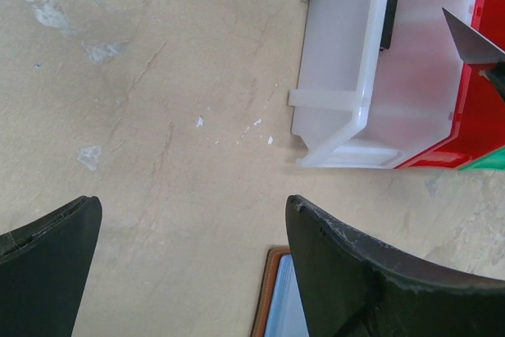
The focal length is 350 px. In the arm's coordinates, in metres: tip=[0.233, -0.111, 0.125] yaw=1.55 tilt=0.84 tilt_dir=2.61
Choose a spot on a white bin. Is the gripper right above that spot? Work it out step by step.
White bin: at (379, 134)
Spot straight below the gripper: (120, 160)
Error right in the picture ≈ 0.254 m
Error up in the picture ≈ 0.009 m
Picture right, in the arm's axes = (cos(yaw), sin(yaw)) = (cos(1.55), sin(1.55)) = (0.021, 1.000)
Picture up, in the arm's axes = (-sin(yaw), cos(yaw)) = (-1.000, 0.021)
Move = error right · picture right + error up · picture up = 0.254 · (0.021, 1.000) + 0.009 · (-1.000, 0.021) = (-0.004, 0.254) m
New position = tip + move = (0.233, -0.111) + (-0.004, 0.254) = (0.229, 0.143) m
Distance to move = √((-0.004)² + 0.254²) = 0.254 m
Lined up (within 0.02 m)? 0.254 ≥ 0.02, so no
